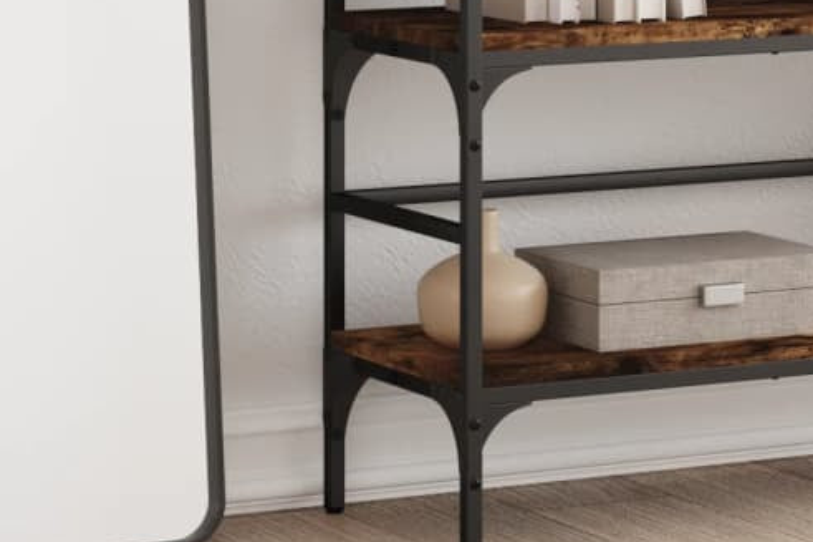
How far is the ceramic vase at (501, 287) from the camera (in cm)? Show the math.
Opposite edges: (487, 207), (487, 348)
Physical size ≈ 13.1 cm
Apparent size = 348 - 207 = 141 px
Focal length ≈ 4960 px
Distance = focal length × physical size / apparent size = 4960 × 13.1 / 141 = 460.8 cm
